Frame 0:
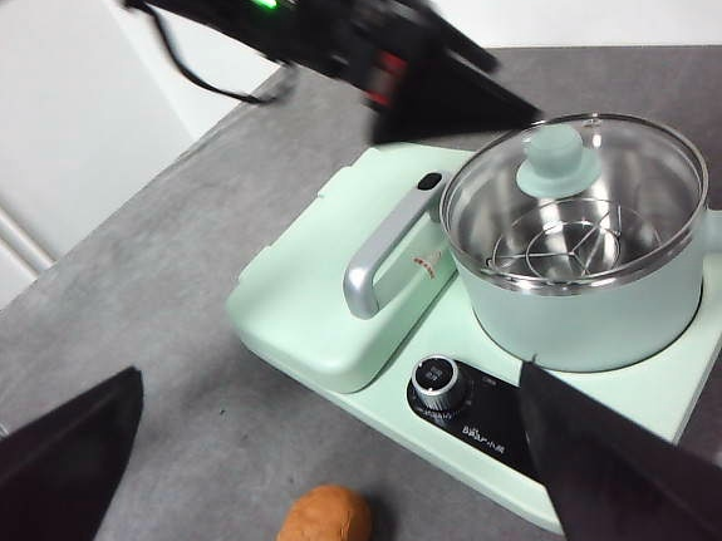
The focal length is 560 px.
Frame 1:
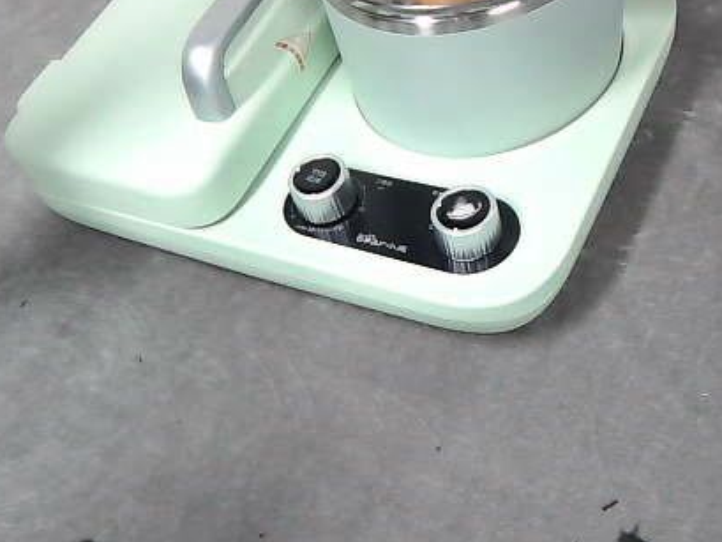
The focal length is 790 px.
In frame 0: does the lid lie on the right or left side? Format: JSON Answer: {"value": "right"}
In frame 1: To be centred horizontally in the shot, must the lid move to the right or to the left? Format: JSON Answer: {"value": "right"}
